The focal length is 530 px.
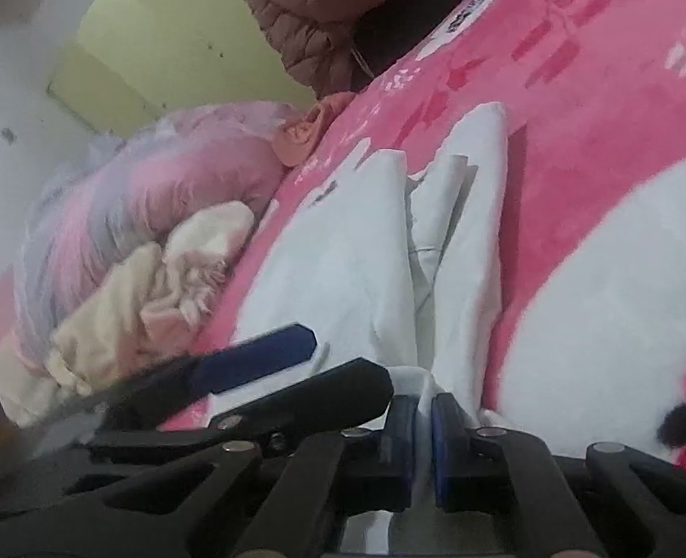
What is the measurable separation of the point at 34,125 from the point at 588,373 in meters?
2.753

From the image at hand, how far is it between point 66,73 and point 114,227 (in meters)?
1.881

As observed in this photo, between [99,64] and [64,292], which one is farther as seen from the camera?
[99,64]

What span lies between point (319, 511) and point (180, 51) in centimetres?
252.5

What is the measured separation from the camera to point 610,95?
0.216 meters

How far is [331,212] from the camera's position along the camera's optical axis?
1.093ft

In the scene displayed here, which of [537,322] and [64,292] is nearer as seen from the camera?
[537,322]

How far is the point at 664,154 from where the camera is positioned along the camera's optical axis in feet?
0.503

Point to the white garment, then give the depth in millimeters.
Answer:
[365,269], 249 millimeters

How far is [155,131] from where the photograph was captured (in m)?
1.364

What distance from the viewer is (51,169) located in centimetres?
218.4

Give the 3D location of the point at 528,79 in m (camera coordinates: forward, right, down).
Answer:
(0.342, 0.126, -0.141)

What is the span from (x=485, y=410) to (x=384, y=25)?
101.6 cm

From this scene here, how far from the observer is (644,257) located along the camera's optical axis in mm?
132

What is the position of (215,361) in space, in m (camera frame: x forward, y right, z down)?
(0.237, -0.058, 0.037)

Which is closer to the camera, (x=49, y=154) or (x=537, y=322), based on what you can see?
(x=537, y=322)

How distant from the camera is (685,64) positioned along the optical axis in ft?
0.570

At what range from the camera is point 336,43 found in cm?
105.0
